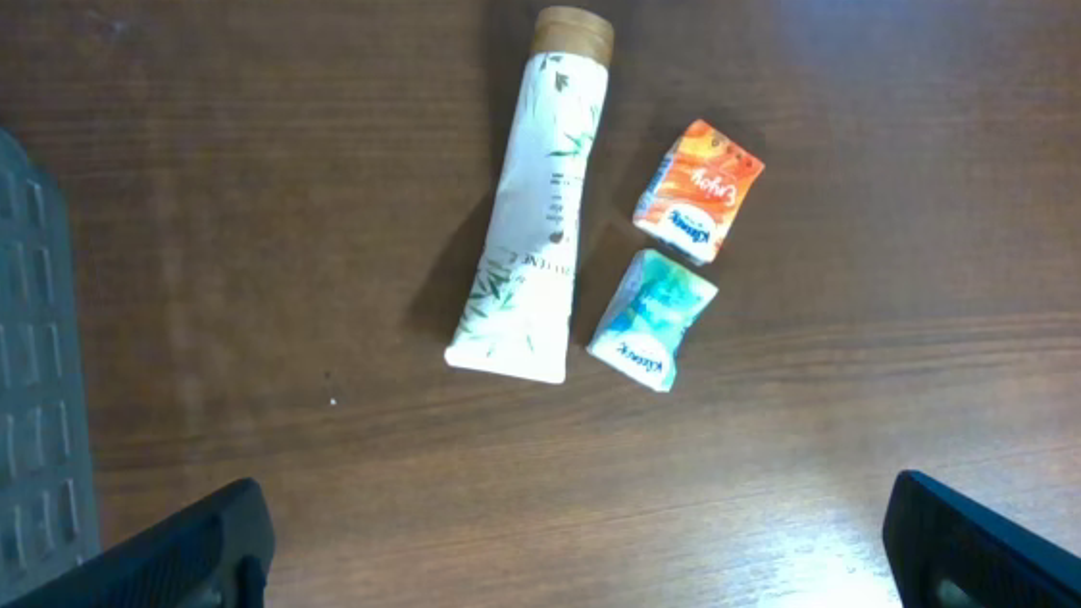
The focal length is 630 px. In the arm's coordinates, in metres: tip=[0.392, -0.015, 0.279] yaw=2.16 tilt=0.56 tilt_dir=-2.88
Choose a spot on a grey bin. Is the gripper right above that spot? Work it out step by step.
Grey bin: pixel (31, 512)
Spot straight below the gripper: (486, 380)
Offset right in the picture ≈ -0.194 m
Offset up in the picture ≈ -0.049 m
Picture right, in the arm's axes = (cos(yaw), sin(yaw)) = (cos(2.16), sin(2.16)) = (-0.556, 0.831)
Picture up, in the arm's axes = (-sin(yaw), cos(yaw)) = (-0.831, -0.556)
Move = offset right × picture right + offset up × picture up = -0.194 × (-0.556, 0.831) + (-0.049) × (-0.831, -0.556) = (0.149, -0.134) m
Target = tip + move = (0.392, -0.015) + (0.149, -0.134) = (0.541, -0.149) m
Length of the move = √(0.149² + (-0.134)²) = 0.200 m
Lined up (within 0.02 m)? 0.200 ≥ 0.02, so no
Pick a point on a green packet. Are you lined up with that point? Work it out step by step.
Green packet: pixel (660, 301)
Spot straight below the gripper: (486, 380)
Offset right in the picture ≈ 0.098 m
Offset up in the picture ≈ 0.048 m
Picture right, in the arm's axes = (cos(yaw), sin(yaw)) = (cos(2.16), sin(2.16)) = (-0.556, 0.831)
Picture up, in the arm's axes = (-sin(yaw), cos(yaw)) = (-0.831, -0.556)
Move = offset right × picture right + offset up × picture up = 0.098 × (-0.556, 0.831) + 0.048 × (-0.831, -0.556) = (-0.094, 0.055) m
Target = tip + move = (0.392, -0.015) + (-0.094, 0.055) = (0.298, 0.040) m
Length of the move = √((-0.094)² + 0.055²) = 0.109 m
Lined up (within 0.02 m)? 0.109 ≥ 0.02, so no
